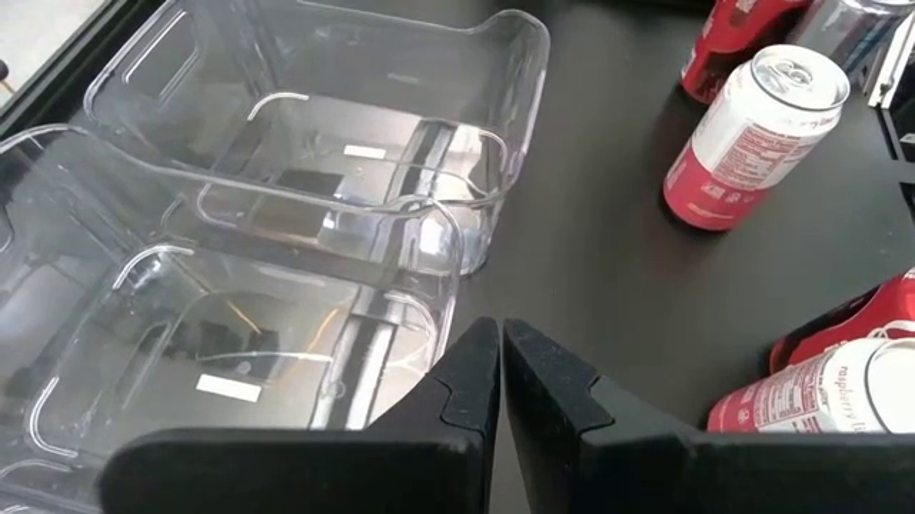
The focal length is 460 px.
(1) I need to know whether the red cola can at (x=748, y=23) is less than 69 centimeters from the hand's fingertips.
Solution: Yes.
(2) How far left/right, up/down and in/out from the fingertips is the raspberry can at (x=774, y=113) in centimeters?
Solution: Right: 16.8 centimeters, up: 4.6 centimeters, forward: 18.0 centimeters.
